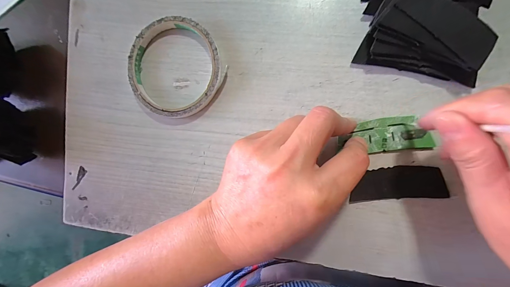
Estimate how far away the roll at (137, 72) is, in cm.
21.8
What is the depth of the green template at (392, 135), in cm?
19.6
